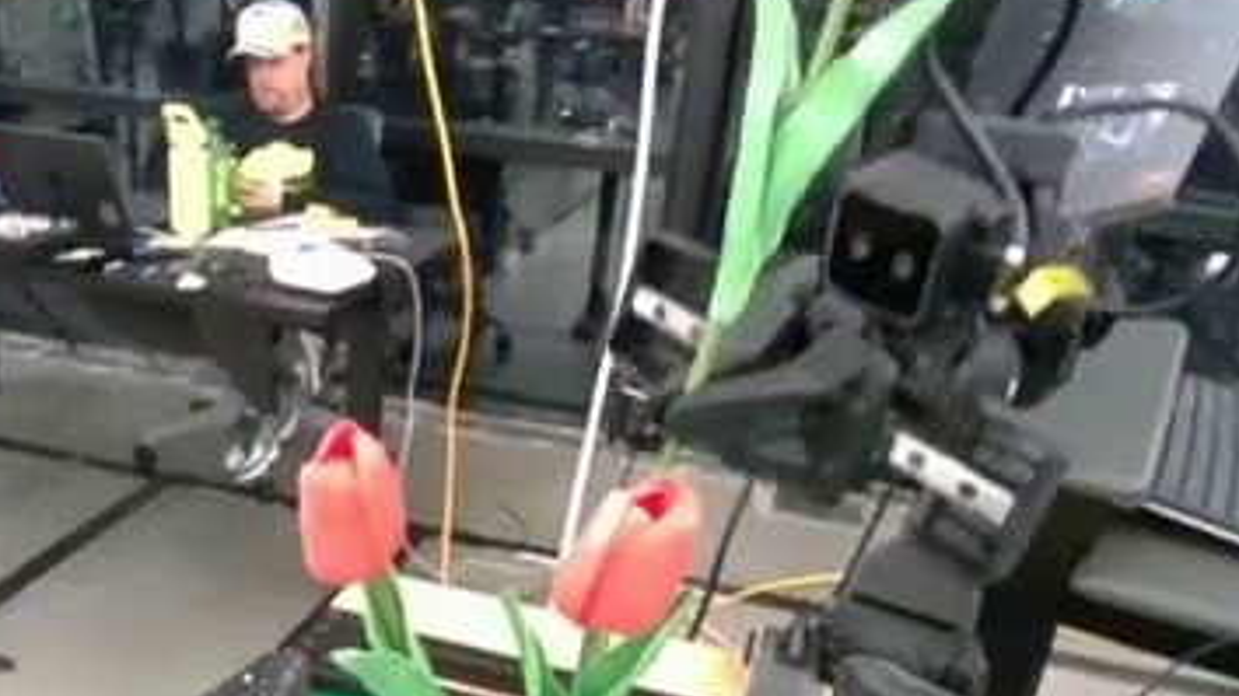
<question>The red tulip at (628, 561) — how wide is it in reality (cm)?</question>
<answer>3</answer>
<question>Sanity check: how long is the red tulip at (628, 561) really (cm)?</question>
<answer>4</answer>
